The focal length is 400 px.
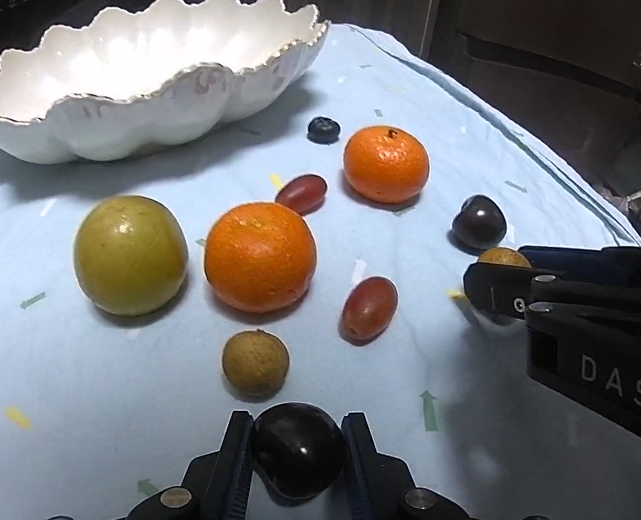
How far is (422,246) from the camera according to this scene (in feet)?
0.630

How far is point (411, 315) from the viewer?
0.162m

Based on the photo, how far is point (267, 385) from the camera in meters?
0.124

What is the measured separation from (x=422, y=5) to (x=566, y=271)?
0.700 metres

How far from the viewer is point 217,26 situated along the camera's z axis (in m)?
0.345

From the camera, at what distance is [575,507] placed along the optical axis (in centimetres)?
10.6

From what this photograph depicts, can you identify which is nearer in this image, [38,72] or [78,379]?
[78,379]

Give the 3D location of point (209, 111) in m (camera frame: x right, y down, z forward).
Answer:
(-0.059, -0.083, 0.204)

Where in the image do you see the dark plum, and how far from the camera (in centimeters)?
(298,458), 9.8 centimeters

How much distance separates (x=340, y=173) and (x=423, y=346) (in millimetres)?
119

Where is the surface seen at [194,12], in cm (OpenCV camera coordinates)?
(-12.3, -26.5, 34.4)

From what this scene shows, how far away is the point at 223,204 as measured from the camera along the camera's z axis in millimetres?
204

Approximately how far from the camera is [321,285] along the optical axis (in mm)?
170

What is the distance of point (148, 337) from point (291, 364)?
58 millimetres

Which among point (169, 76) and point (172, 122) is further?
point (169, 76)

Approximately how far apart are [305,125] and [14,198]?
0.670ft

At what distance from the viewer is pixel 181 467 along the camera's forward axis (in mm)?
111

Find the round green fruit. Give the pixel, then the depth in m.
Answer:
(131, 254), 0.132 m

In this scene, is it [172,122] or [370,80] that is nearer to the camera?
[172,122]
